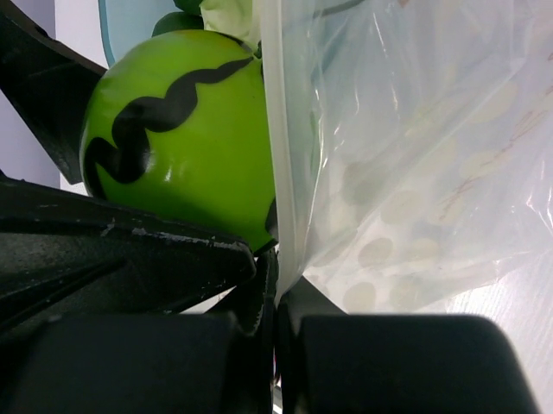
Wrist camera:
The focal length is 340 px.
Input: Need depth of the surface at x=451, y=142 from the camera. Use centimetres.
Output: 25
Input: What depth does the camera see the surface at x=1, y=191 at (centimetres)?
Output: 6
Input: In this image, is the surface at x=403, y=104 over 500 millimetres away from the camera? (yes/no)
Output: no
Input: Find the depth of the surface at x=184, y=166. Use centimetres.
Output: 10
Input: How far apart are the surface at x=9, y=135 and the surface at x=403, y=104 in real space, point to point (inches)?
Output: 24
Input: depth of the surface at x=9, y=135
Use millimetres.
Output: 542
